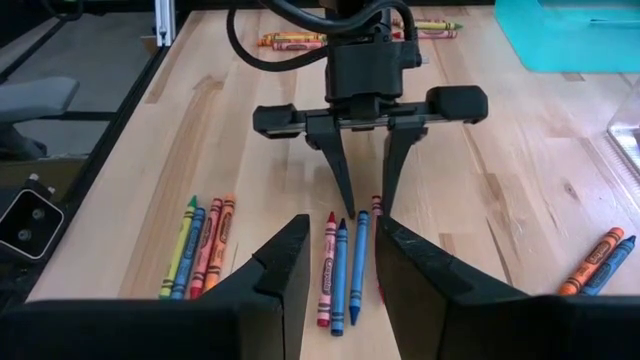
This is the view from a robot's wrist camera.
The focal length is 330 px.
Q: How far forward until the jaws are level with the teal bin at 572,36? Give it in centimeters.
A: ~29.8 centimeters
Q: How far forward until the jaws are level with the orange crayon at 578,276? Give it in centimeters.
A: ~9.9 centimeters
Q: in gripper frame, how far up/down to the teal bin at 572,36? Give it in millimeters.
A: Up 78 millimeters
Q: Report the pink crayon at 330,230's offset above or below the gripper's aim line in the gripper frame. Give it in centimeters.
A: Down 7.7 centimeters
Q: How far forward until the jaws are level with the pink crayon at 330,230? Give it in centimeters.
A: ~13.6 centimeters
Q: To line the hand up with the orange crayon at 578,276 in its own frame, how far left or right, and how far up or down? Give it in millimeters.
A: Right 180 millimeters, then down 94 millimeters
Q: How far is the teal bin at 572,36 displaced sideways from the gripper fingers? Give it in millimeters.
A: Right 277 millimeters
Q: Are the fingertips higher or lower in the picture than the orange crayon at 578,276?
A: Higher
